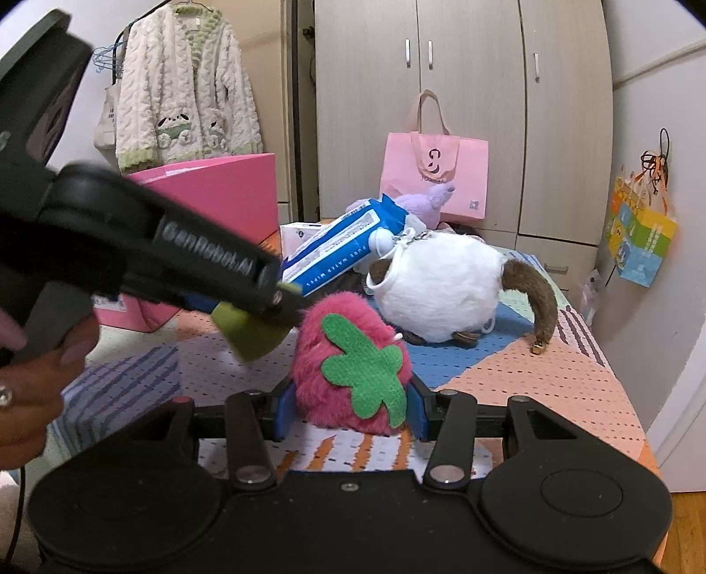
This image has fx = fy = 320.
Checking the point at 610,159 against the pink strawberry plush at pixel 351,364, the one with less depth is the pink strawberry plush at pixel 351,364.
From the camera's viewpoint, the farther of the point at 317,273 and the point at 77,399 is the point at 317,273.
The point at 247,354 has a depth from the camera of 6 inches.
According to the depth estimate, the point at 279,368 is 7 inches from the camera.
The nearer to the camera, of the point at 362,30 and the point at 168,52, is the point at 168,52.
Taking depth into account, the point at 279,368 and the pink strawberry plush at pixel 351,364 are 3 inches apart.
